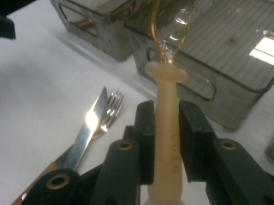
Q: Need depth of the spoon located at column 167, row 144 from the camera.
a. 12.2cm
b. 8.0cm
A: b
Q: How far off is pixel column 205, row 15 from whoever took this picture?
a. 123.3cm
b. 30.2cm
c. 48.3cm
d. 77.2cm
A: b
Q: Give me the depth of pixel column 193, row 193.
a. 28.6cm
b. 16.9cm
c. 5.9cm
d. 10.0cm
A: b
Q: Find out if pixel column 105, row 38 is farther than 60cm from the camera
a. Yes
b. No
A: b
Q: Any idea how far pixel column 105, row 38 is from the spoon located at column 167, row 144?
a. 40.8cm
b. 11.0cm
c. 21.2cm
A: c
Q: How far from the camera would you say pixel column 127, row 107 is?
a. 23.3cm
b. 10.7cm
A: a
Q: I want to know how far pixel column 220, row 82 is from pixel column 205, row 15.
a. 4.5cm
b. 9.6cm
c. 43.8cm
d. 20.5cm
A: d
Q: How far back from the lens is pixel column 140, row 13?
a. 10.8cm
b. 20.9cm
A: b
